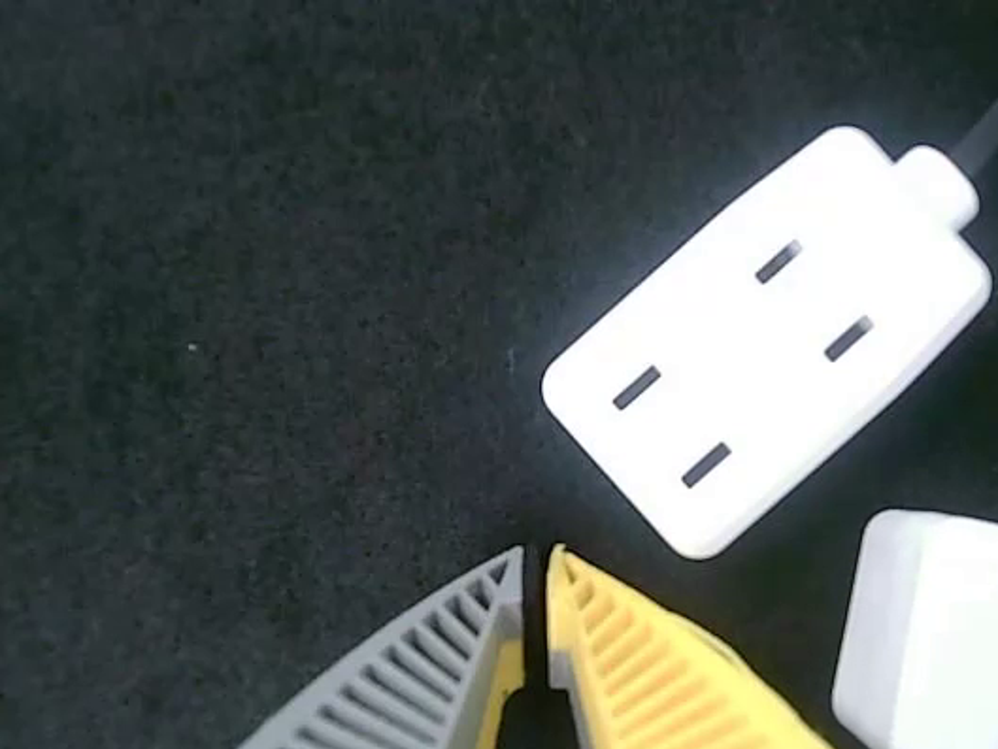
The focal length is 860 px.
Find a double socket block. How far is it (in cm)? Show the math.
Location: (766, 368)
Opposite edges: (612, 479), (958, 170)
Size in the image = sqrt((958 - 612)**2 + (479 - 170)**2) = 464 px
Actual size ~ 5.5 cm
Distance = focal length * actual size / size in the image = 860 * 5.5 / 464 = 10.2 cm
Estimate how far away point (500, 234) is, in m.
0.119
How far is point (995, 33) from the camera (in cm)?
11.7
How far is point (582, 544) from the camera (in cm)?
12.0
